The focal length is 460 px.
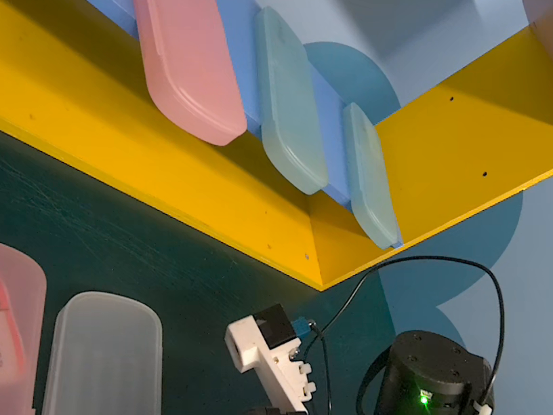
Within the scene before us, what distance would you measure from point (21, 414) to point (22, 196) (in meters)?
0.151

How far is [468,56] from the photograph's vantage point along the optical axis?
75.2 cm

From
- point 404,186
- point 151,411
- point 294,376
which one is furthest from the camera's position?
point 404,186

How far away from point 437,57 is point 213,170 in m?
0.440

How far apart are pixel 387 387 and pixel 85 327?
21.3cm

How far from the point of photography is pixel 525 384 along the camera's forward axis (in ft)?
2.342

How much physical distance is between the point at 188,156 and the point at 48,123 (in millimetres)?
156

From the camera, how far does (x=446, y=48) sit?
2.408 ft

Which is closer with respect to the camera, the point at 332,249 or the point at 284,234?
the point at 284,234

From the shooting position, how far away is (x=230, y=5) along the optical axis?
0.448 m

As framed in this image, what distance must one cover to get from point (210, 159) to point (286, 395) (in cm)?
31.1

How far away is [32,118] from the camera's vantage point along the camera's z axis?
1.257 feet

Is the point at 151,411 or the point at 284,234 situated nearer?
the point at 151,411

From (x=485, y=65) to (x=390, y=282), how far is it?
0.461 meters

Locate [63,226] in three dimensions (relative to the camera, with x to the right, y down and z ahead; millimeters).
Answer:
(-164, 16, 375)

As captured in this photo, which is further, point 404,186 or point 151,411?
point 404,186

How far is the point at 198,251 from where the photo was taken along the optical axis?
48.8 centimetres

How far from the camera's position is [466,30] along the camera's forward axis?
709mm

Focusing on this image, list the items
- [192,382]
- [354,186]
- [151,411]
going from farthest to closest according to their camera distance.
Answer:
[354,186] > [192,382] > [151,411]

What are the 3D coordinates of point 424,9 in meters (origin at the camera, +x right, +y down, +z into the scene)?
(0.223, -0.272, 0.671)

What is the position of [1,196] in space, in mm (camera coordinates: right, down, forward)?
(-194, -6, 348)

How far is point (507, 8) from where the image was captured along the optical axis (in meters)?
0.688

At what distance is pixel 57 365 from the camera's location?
30.9cm
